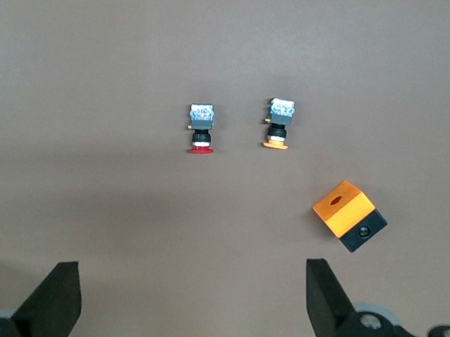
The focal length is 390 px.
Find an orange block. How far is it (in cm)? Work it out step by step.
Position in the image: (345, 207)
Endpoints: (325, 223), (362, 192)
Apparent size = √((362 − 325)² + (223 − 192)²) = 48 px
Physical size ≈ 7.0 cm
Distance from the camera = focal length × physical size / apparent size = 390 × 7.0 / 48 = 56.9 cm
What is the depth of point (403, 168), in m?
0.637
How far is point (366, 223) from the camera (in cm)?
56.7
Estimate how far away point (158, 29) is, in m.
0.606
